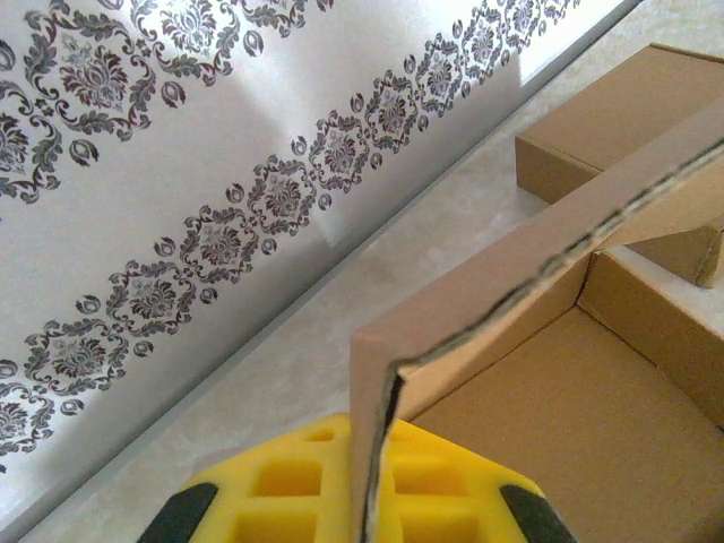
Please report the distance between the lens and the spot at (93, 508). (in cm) 30.1
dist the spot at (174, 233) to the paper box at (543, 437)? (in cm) 25.9
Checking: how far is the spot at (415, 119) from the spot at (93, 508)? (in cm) 38.8
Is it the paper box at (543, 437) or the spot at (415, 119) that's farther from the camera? spot at (415, 119)
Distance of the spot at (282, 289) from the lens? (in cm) 38.0
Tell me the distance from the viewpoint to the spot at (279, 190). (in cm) 33.7
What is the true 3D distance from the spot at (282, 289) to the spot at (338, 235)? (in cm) 6.8
